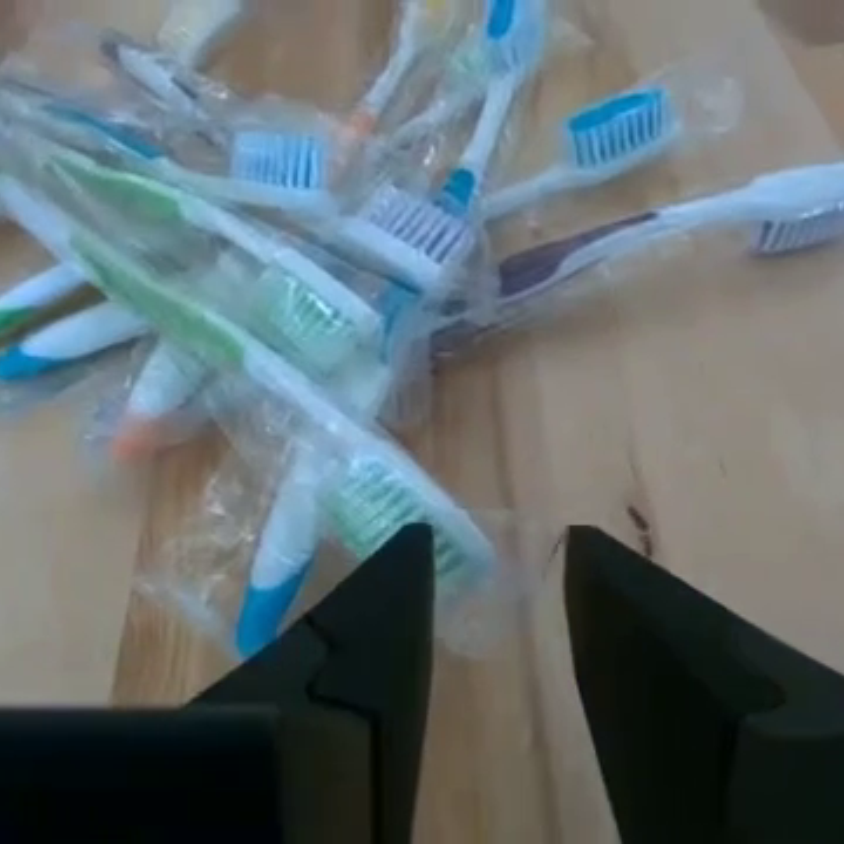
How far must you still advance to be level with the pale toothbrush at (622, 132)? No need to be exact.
0.11 meters
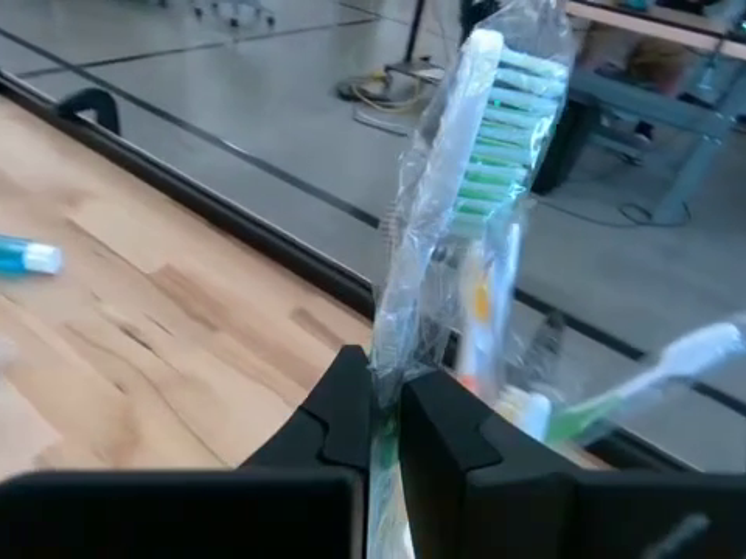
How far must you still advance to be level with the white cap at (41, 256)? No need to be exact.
0.29 meters
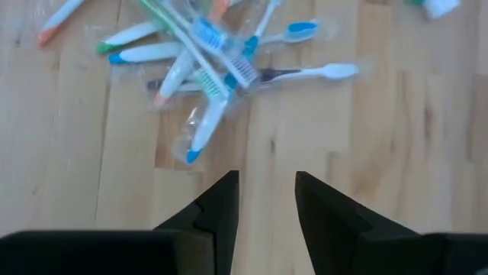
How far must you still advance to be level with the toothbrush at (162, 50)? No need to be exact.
0.13 meters
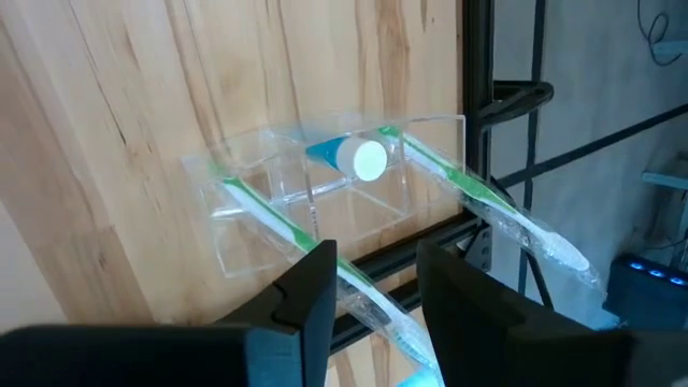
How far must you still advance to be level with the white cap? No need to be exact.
0.09 meters
